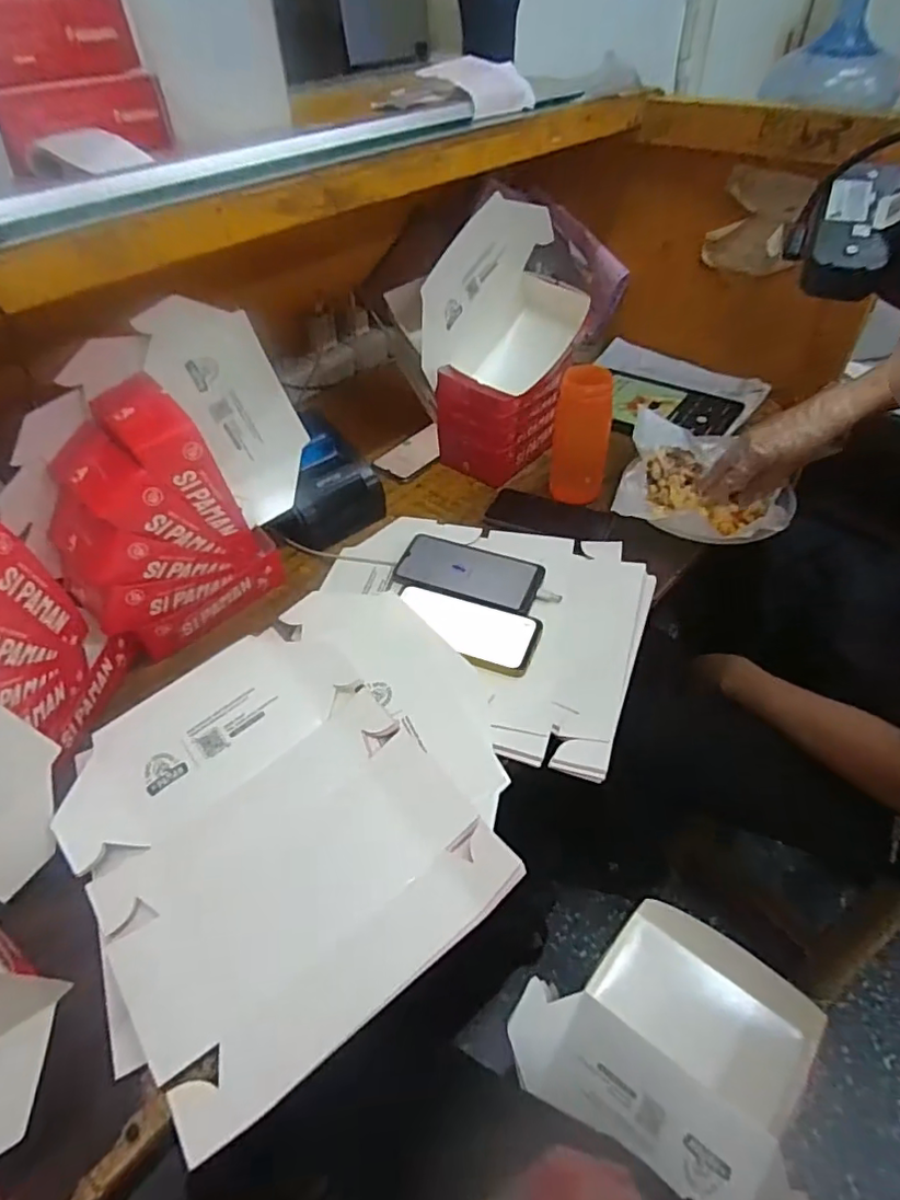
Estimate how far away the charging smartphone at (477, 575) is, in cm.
74.9
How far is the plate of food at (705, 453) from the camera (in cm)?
81.6
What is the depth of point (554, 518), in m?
0.816
